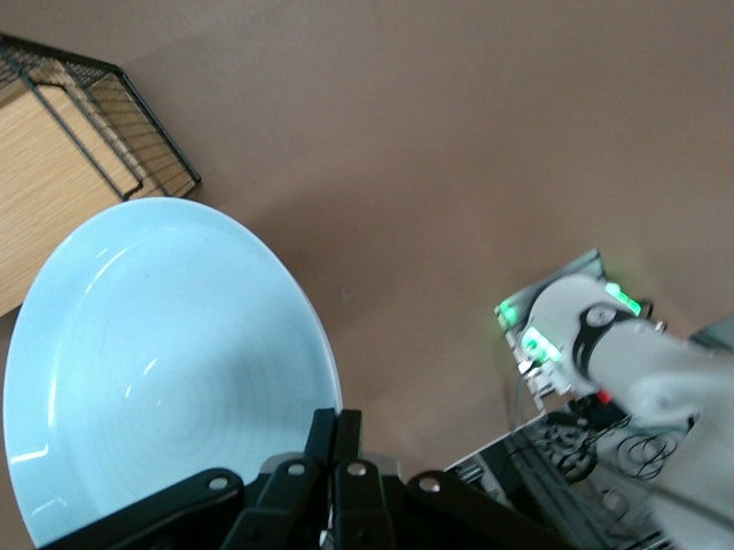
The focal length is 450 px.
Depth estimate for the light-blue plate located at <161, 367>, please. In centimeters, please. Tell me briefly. Approximately 20 cm.
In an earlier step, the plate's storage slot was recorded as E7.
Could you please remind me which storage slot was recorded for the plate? The recorded storage slot was E7.
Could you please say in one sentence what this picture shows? It shows a robot gripper by a pale blue plate, with a white robot arm and a black wire frame with wood in the background.
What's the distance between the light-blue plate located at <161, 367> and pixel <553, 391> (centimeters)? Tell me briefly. Approximately 77 cm.
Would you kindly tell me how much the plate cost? Sorry, the photo can't tell me.
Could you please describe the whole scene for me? A black gripper at the bottom edge is next to a large, round, light-blue plate, seen against a plain brownish surface. At the upper left there is a light wooden surface with a black wire frame. On the right, a white robot arm with glowing green lights stands near a tangle of dark cables.
